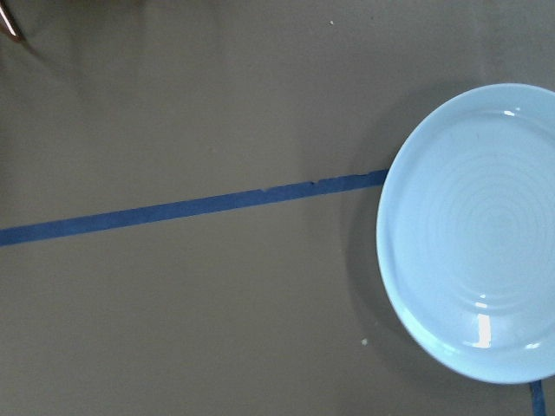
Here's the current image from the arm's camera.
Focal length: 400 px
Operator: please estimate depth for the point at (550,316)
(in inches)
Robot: The point at (550,316) sits about 10.7 inches away.
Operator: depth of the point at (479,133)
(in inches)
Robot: It's about 10.8 inches away.
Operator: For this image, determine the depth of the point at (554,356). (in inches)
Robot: Roughly 10.4 inches from the viewpoint.
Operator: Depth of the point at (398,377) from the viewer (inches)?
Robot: Maybe 10.8 inches.
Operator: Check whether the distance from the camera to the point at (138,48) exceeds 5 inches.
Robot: yep
